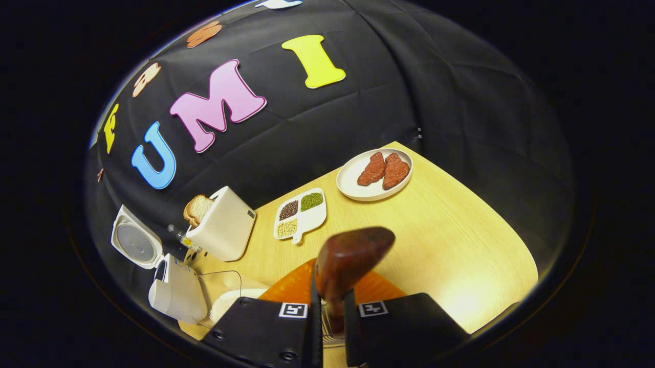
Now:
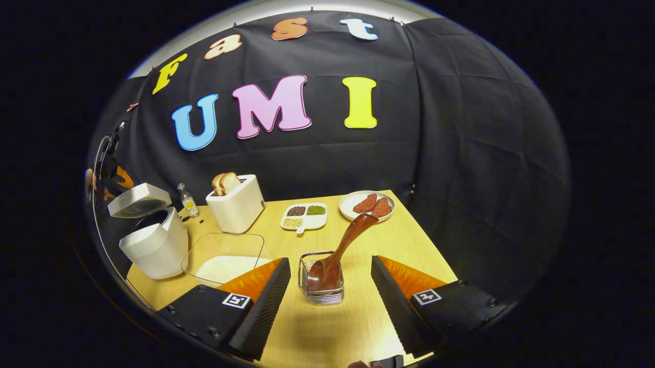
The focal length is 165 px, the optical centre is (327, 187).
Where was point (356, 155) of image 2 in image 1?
[336, 116]
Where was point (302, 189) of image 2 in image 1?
[292, 178]
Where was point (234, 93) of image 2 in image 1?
[171, 111]
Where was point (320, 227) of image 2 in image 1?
[321, 224]
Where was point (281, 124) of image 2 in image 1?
[234, 117]
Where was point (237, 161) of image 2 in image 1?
[211, 176]
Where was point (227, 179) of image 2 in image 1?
[196, 205]
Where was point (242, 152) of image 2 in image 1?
[210, 165]
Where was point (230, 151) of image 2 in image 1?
[199, 170]
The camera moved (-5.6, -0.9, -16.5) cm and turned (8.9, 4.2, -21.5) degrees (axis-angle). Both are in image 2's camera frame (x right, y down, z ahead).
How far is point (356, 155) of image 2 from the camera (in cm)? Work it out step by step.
Match in image 1: (336, 116)
Lens distortion: too large to triangulate
Depth ≈ 76.5 cm
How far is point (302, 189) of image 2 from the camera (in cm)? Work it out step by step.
Match in image 1: (292, 178)
Lens distortion: small
With the camera's turn undone = (292, 178) rotated by (-8.9, -4.2, 21.5) degrees = (281, 188)
Shift in x = 281 − 302 = -21 px
Pixels from centre = 281 − 327 = -46 px
Depth = (focal length × move right − pixels from centre × move ahead) ÷ shift = (165 × (-5.6) − (-46) × (-16.5)) ÷ (-21) = (-924 − 759) ÷ (-21) = -1683 ÷ (-21) = 80.1 cm
